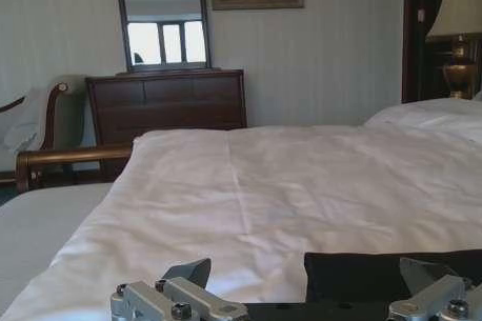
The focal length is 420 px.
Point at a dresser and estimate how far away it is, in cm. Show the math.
Location: (131, 103)
Endpoints: (93, 111), (243, 95)
Apparent size = sqrt((243 - 93)**2 + (111 - 95)**2) = 151 px
Real size ~ 112.4 cm
Depth = focal length * real size / apparent size = 420 * 112.4 / 151 = 312.6 cm
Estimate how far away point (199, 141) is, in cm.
145.1
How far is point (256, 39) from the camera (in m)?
3.640
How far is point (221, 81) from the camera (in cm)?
319.5
